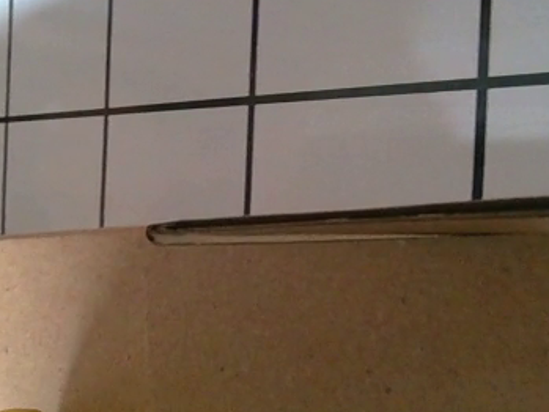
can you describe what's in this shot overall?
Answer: a brown, cardboard-looking surface fills the lower part of the view, with a dark-edged slit or fold along its top edge. behind it is a white surface crossed by black grid lines. a small bit of something yellowish shows at the bottom left corner.
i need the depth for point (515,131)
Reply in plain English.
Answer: About 21.0 cm.
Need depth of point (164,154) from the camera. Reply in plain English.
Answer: 30.5 cm or so.
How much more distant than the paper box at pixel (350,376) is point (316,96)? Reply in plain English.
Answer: About 19.0 cm.
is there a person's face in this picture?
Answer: no, no face in view
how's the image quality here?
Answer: it's a bit soft and grainy, with fairly dim, uneven light.
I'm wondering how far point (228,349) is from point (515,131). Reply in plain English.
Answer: Just about 16.7 cm.
